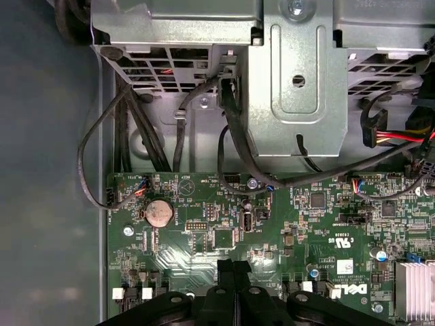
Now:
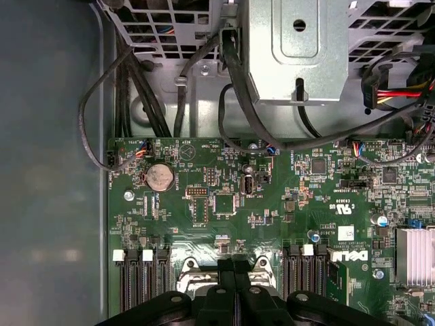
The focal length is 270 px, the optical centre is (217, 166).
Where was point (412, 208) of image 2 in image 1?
[411, 242]
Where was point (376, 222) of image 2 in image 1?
[375, 256]
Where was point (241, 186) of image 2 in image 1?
[240, 221]
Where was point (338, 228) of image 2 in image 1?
[337, 262]
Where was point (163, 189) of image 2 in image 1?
[162, 225]
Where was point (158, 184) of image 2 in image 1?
[157, 220]
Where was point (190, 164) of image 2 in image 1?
[190, 199]
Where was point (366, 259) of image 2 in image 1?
[365, 292]
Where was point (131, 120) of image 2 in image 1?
[130, 153]
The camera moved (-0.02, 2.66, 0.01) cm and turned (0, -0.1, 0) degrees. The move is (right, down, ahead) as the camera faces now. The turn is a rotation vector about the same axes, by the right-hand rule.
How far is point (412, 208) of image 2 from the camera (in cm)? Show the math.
Match in image 1: (411, 242)
Lens distortion: small
With the camera's turn undone = (411, 242) rotated by (0, 0.1, 0) degrees = (412, 242)
Disparity in y = 242 - 208 = 34 px
Pixels from centre = 242 - 166 = 76 px
Depth = (focal length · move down - pixels from centre · move ahead) / disparity = (270 · 2.66 - 76 · 0.01) / 34 = (718.2 - 0.76) / 34 = 717.44 / 34 = 21.1 cm
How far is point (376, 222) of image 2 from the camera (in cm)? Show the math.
Match in image 1: (375, 256)
Lens distortion: small
With the camera's turn undone = (375, 256) rotated by (0, 0.1, 0) degrees = (376, 256)
Disparity in y = 256 - 222 = 34 px
Pixels from centre = 256 - 166 = 90 px
Depth = (focal length · move down - pixels from centre · move ahead) / disparity = (270 · 2.66 - 90 · 0.01) / 34 = (718.2 - 0.9) / 34 = 717.3 / 34 = 21.1 cm
